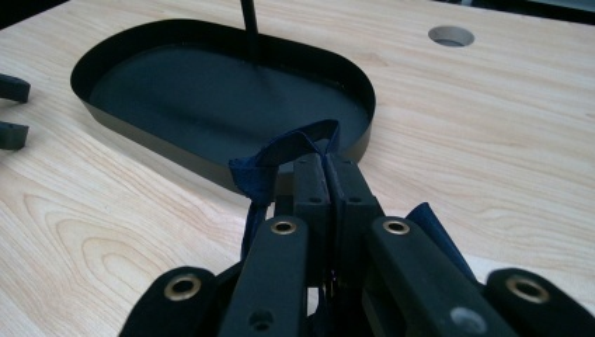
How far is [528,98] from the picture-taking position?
269mm

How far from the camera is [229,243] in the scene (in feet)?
0.642

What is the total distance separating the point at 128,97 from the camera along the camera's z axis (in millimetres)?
301

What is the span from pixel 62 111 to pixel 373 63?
314 mm

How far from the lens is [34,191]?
233mm

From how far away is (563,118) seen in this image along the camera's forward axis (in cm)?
25.1

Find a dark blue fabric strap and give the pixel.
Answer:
(281, 150)

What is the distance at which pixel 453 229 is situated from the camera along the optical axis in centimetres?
19.3

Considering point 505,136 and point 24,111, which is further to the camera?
point 24,111

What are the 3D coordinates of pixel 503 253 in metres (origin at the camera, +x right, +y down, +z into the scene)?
(0.124, 0.050, 0.182)

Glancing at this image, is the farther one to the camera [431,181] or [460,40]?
[460,40]

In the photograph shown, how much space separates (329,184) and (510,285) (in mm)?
53

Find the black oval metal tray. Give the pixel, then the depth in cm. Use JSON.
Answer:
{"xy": [195, 100], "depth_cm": 29.0}

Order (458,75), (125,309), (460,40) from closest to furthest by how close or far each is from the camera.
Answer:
(125,309) → (458,75) → (460,40)

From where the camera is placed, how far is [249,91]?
293 millimetres

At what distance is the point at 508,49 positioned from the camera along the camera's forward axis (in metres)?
0.320

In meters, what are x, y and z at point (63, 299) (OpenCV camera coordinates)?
(-0.137, 0.077, 0.178)

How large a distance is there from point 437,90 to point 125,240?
285mm

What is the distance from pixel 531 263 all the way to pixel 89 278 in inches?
10.46
